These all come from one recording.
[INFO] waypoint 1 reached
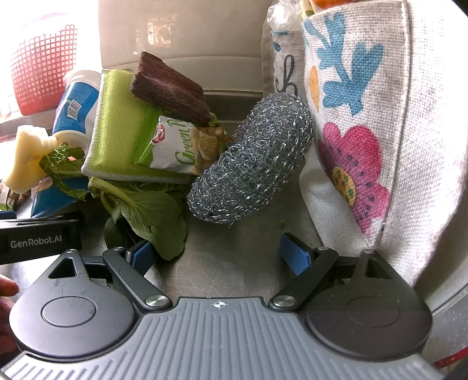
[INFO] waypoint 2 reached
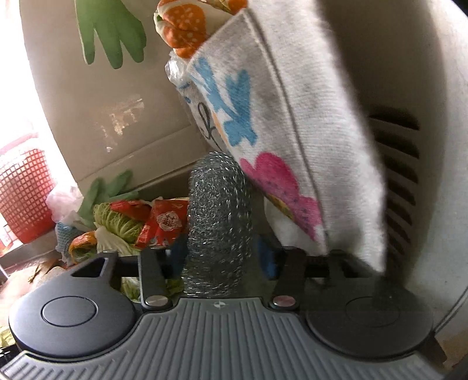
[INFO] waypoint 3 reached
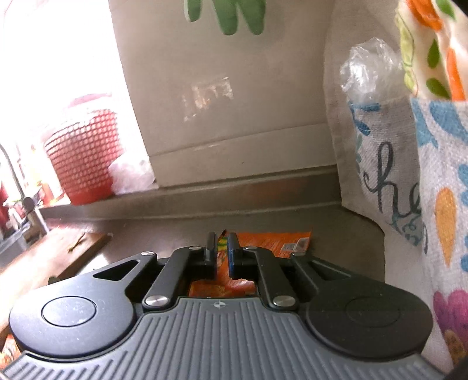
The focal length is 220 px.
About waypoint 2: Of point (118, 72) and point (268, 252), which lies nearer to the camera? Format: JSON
{"answer": "point (268, 252)"}

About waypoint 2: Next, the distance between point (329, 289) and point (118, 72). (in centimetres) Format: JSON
{"answer_cm": 37.9}

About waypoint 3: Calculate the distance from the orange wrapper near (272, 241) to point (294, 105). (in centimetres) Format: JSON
{"answer_cm": 16.7}

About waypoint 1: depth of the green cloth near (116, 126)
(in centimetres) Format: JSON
{"answer_cm": 14.1}

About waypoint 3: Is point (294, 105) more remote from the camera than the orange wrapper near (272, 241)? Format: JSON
{"answer": true}

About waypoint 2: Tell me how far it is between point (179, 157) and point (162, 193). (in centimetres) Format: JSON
{"answer_cm": 6.6}

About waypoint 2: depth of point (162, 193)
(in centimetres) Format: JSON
{"answer_cm": 35.3}

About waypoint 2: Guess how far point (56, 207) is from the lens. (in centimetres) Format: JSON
{"answer_cm": 36.1}

